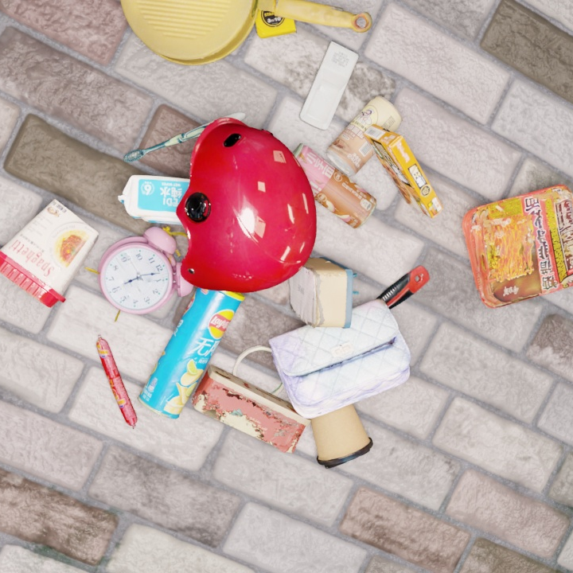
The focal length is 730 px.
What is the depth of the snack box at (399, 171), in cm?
108.1
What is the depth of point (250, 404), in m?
1.056
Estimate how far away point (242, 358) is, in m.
1.138
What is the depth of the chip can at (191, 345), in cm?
109.2
